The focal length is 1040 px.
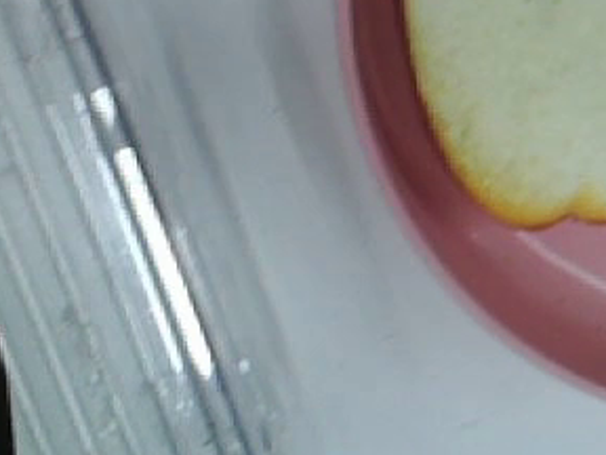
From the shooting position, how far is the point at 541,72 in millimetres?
241

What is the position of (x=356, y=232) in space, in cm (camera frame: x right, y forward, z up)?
(1.4, 27.6, -0.1)

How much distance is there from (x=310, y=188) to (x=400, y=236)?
0.090 feet

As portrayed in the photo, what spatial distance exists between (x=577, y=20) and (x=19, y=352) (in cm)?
16.5

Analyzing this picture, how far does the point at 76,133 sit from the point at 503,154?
108 mm

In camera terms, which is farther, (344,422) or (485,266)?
(344,422)

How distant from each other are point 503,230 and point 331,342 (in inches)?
2.19

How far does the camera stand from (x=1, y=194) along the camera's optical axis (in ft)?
0.89

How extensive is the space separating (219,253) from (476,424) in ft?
0.28

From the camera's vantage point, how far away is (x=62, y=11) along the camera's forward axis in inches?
10.23

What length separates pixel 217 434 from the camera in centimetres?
28.8

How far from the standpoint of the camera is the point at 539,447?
0.29 metres

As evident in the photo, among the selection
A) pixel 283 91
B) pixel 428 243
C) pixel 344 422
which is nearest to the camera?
pixel 428 243

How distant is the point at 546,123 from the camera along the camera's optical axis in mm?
244

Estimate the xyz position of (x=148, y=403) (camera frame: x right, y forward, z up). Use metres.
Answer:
(-0.041, 0.285, -0.046)

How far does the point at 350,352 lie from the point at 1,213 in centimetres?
9.8

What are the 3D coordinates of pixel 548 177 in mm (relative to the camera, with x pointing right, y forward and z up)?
(59, 247, 12)

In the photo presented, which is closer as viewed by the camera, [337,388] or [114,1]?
[114,1]

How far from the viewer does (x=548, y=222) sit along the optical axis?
9.98 inches

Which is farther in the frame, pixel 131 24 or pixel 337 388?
pixel 337 388

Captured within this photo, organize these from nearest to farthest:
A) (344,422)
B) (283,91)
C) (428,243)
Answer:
(428,243), (283,91), (344,422)

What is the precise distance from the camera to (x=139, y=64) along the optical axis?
0.865 ft

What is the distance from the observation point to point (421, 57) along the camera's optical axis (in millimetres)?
240
